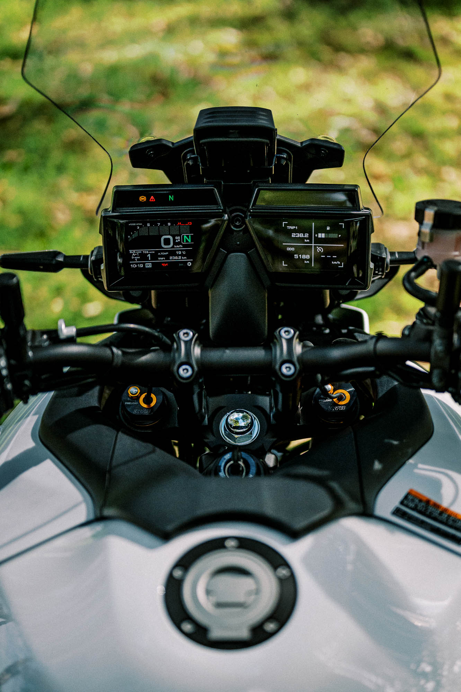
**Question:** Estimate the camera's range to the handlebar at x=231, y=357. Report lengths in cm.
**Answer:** Looks like 97.6 centimeters.

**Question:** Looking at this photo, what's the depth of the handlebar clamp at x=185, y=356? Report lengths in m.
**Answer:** Depth: 0.969 meters.

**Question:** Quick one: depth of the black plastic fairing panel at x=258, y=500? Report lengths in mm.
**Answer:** The black plastic fairing panel at x=258, y=500 sits about 921 millimeters away.

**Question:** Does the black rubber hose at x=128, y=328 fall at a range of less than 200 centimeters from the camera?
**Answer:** Yes.

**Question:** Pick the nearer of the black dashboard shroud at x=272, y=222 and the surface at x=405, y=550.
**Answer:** The closer one is the surface at x=405, y=550.

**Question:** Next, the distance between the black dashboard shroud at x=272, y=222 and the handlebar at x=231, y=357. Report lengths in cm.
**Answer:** approx 17.8 centimeters

